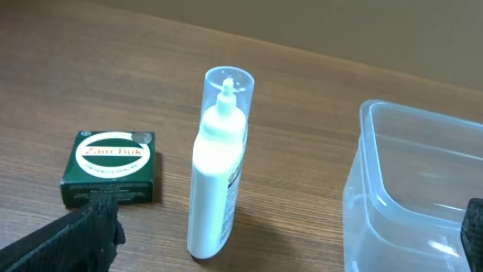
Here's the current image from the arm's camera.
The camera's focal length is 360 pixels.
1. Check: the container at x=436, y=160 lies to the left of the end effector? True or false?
False
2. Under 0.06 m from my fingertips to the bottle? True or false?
False
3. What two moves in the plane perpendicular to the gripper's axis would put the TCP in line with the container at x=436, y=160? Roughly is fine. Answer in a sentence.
To center the container at x=436, y=160 on the tool axis, the gripper moves 0.13 m to the right and 0.13 m down.
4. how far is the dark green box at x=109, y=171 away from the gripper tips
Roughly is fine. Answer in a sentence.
The separation between the fingertips and the dark green box measures 0.23 m.
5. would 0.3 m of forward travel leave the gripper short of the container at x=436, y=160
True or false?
False
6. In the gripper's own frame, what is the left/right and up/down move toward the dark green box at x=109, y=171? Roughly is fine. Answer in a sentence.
The alignment correction needed for the dark green box at x=109, y=171 in the tool frame is 0.14 m to the left and 0.11 m down.
